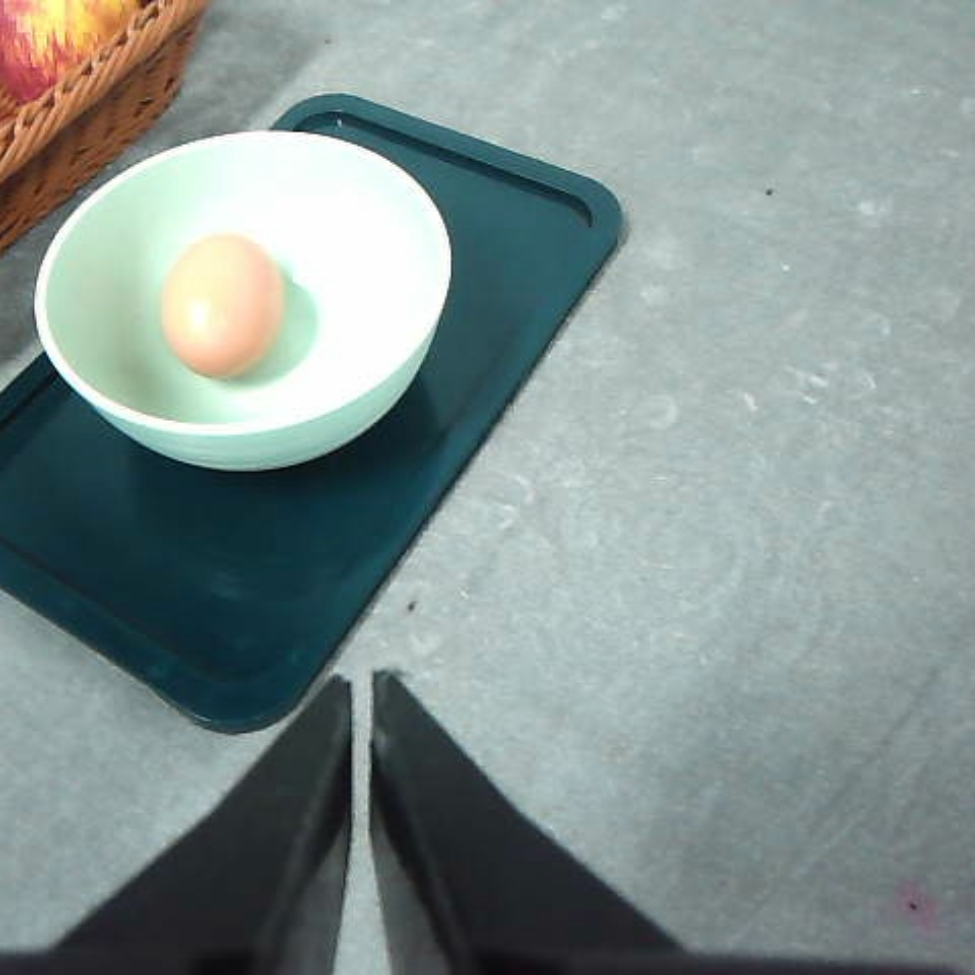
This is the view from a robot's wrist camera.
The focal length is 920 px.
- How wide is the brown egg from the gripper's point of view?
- ~41 mm
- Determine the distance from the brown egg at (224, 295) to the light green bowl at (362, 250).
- ~56 mm
